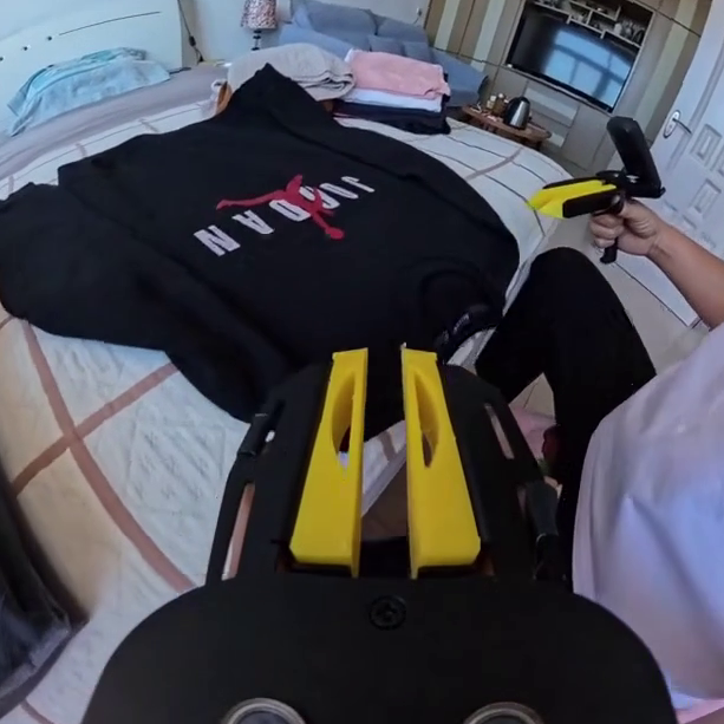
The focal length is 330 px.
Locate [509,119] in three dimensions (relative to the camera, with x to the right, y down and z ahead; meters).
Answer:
(1.038, -1.718, 1.842)

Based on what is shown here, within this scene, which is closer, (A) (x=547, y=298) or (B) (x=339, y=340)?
(B) (x=339, y=340)

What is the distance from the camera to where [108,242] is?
300mm

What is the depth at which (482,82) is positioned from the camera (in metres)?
2.589

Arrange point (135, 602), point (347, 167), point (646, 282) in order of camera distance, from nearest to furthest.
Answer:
point (135, 602), point (347, 167), point (646, 282)

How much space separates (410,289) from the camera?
331 mm

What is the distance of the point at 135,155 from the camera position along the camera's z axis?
0.443 meters

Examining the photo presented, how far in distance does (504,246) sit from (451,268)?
0.140 metres

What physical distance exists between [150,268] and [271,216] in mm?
152

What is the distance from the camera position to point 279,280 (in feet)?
0.994

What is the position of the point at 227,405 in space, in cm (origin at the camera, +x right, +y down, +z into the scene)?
(-9.3, 3.0, 21.8)

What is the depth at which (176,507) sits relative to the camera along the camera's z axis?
18.2 centimetres

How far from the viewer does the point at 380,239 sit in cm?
37.1

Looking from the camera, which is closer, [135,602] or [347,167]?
[135,602]

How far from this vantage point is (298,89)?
57.8 centimetres

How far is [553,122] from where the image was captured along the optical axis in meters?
2.624

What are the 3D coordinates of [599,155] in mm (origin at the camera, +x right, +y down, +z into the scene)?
(2488, -2176, 2538)

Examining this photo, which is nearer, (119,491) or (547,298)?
(119,491)

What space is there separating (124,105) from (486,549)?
4.796 ft

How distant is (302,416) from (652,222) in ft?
1.583

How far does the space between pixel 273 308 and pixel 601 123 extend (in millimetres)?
4035

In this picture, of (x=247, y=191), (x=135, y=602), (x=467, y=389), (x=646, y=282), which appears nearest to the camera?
(x=467, y=389)

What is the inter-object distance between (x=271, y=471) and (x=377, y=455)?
8.12 inches
